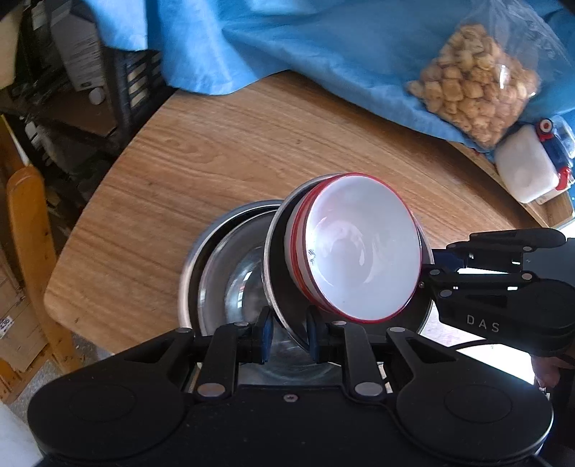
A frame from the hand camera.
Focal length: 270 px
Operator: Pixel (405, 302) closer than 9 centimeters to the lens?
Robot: no
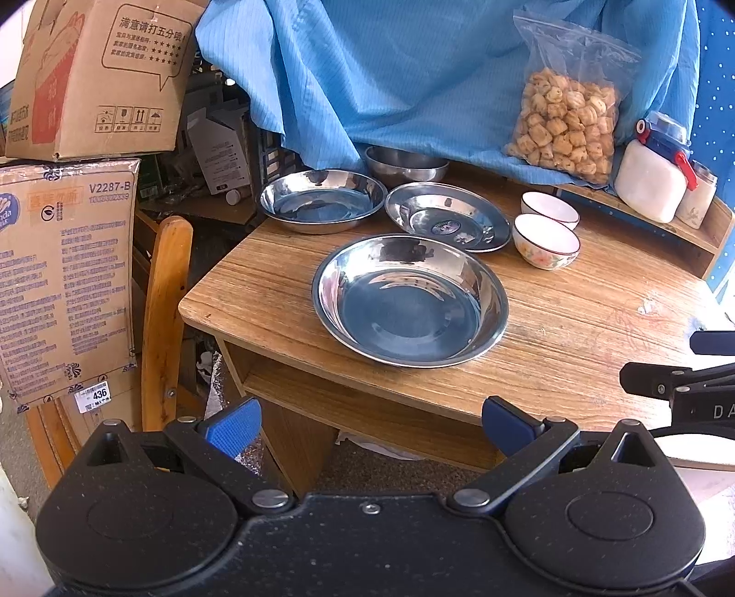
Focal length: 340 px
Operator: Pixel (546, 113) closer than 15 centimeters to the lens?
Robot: no
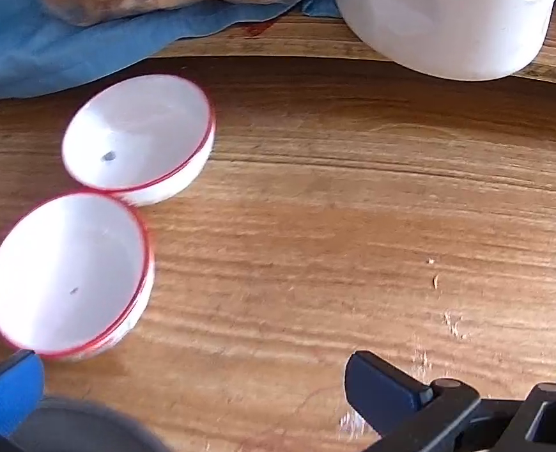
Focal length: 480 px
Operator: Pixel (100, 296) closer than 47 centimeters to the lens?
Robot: yes
